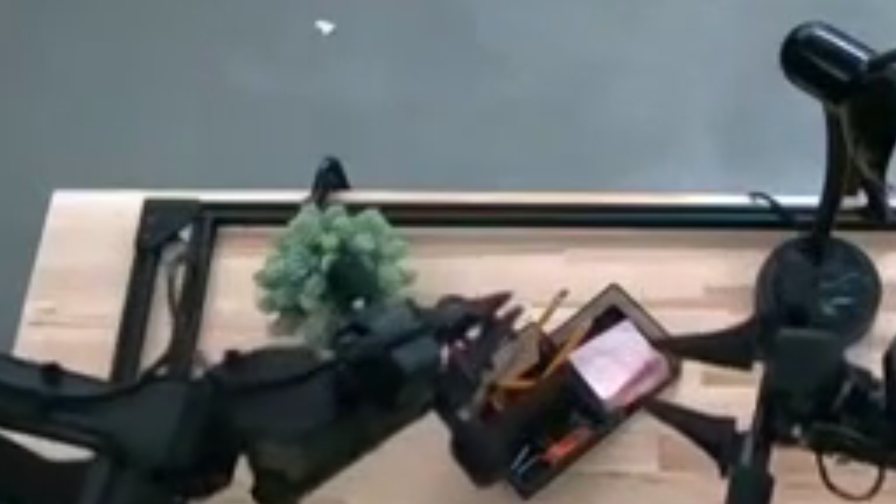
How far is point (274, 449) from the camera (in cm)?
67.4
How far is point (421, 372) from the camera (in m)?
0.702
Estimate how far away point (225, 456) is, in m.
0.697
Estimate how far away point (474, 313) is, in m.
0.786
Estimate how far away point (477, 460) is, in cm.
74.0
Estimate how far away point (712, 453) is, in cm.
74.4
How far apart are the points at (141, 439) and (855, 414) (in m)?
0.452
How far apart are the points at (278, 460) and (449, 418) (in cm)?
12.6
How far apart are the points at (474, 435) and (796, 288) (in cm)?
23.2
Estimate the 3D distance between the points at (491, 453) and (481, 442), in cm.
1.0
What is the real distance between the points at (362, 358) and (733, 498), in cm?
25.2
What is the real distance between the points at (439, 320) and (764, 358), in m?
0.224
